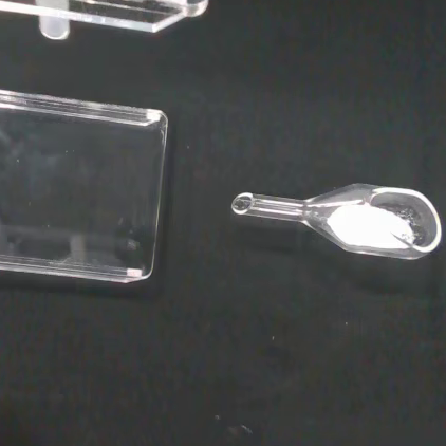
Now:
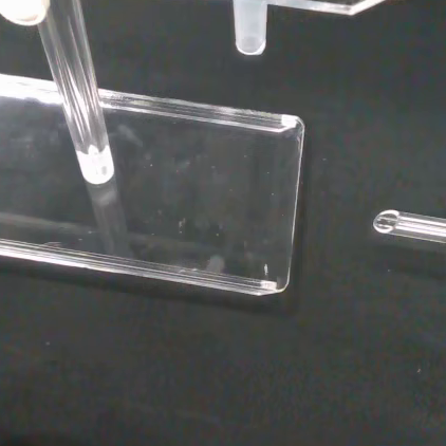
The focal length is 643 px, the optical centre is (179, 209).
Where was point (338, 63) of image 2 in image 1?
[198, 57]
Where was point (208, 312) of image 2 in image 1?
[78, 299]
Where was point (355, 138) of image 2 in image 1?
[214, 128]
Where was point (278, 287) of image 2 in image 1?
[143, 274]
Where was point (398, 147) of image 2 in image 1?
[253, 135]
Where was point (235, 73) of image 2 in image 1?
[100, 67]
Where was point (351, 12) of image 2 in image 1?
[154, 29]
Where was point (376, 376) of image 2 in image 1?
[234, 347]
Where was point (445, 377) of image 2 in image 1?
[294, 343]
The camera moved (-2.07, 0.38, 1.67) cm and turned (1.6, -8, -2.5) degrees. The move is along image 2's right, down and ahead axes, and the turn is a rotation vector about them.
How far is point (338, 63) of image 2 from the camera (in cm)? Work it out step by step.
Match in image 1: (198, 57)
Lens distortion: small
With the camera's turn undone = (198, 57) rotated by (-1.6, 8, 2.5) degrees = (295, 77)
Parallax in x = 295 - 338 = -43 px
Pixels from centre = 295 - 179 = 116 px
Depth = (focal length * move right - pixels from centre * move ahead) / parallax = (643 * (-2.07) - 116 * 1.67) / (-43) = (-1331.01 - 193.72) / (-43) = -1524.73 / (-43) = 35.5 cm
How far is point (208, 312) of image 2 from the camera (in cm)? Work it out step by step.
Match in image 1: (78, 299)
Lens distortion: small
With the camera's turn undone = (78, 299) rotated by (-1.6, 8, 2.5) degrees = (164, 314)
Parallax in x = 164 - 208 = -44 px
Pixels from centre = 164 - 179 = -15 px
Depth = (focal length * move right - pixels from centre * move ahead) / parallax = (643 * (-2.07) - (-15) * 1.67) / (-44) = (-1331.01 - (-25.05)) / (-44) = -1305.96 / (-44) = 29.7 cm
